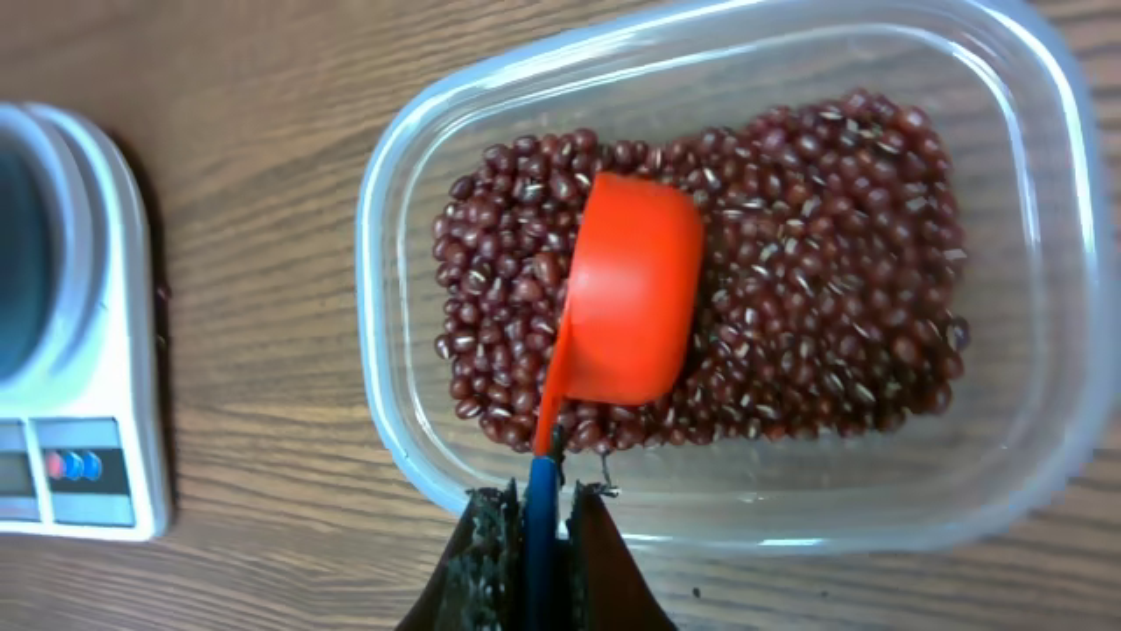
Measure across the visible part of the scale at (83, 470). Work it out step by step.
Physical span ≈ 20.9 cm
Opposite edges: (85, 120), (85, 537)
Span in pixels = 537 - 120 = 417 px
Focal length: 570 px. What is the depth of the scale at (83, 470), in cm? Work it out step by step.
Depth = focal length × physical span / span in pixels = 570 × 20.9 / 417 = 28.6 cm
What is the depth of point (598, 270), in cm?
13.1
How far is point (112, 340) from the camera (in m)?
0.266
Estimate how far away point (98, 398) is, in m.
0.270
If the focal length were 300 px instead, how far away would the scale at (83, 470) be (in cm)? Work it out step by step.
Depth = focal length × physical span / span in pixels = 300 × 20.9 / 417 = 15.0 cm
